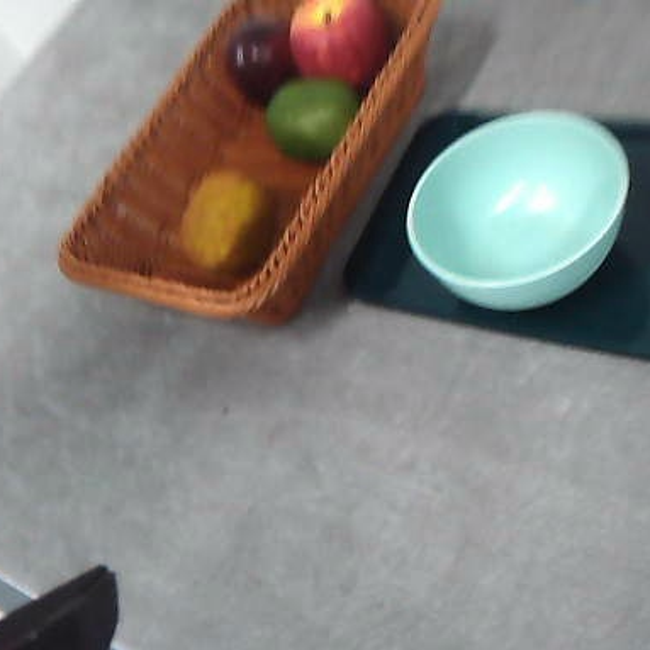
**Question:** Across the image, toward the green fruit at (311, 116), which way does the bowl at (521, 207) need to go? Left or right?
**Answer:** left

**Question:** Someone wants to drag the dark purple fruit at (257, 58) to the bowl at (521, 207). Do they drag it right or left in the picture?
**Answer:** right

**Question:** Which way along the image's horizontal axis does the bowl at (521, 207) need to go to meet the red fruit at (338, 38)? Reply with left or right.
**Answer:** left

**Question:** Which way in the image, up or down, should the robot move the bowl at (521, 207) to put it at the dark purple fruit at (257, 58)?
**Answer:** up

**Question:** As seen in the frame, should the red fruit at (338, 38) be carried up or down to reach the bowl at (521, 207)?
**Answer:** down

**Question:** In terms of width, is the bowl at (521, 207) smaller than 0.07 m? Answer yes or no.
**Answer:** No.

